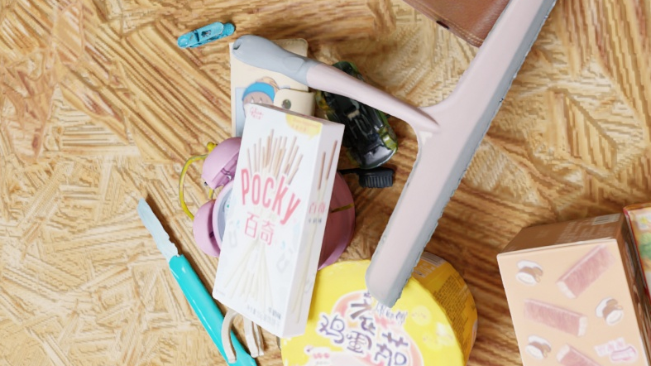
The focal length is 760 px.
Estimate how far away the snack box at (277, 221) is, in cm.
56.3
